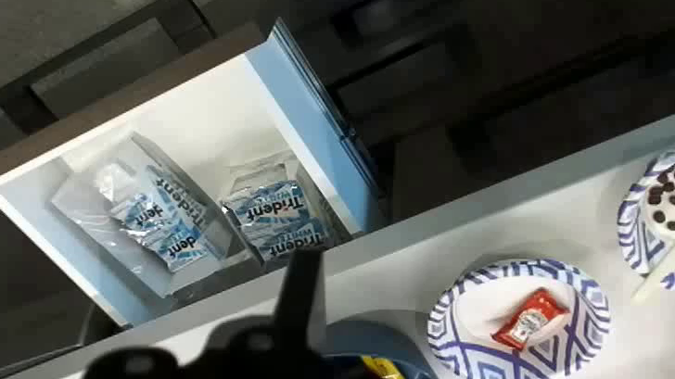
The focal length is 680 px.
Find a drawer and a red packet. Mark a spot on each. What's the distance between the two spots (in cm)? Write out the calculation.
Drawer: at (304, 91), depth ≈ 63.0 cm
Red packet: at (530, 320), depth ≈ 58.9 cm
Gap in the image plane ≈ 28.6 cm
Depth gap = 63.0 - 58.9 = 4.1 cm
Straight-line distance = √(gap in the image plane² + depth gap²) = √(28.6² + 4.1²) = 28.9 cm
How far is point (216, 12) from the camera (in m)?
0.590
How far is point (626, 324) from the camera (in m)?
0.602
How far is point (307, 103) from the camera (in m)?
0.623
